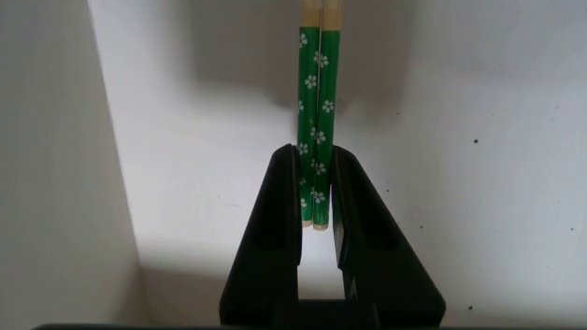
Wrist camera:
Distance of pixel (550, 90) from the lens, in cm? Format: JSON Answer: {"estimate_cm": 14.0}
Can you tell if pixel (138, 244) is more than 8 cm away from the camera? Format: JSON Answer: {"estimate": true}
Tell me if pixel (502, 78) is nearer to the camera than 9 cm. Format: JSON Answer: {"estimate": false}
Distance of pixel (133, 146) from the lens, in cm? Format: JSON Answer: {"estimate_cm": 16.1}
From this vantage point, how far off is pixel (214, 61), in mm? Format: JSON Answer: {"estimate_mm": 139}
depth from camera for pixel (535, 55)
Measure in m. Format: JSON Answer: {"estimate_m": 0.134}
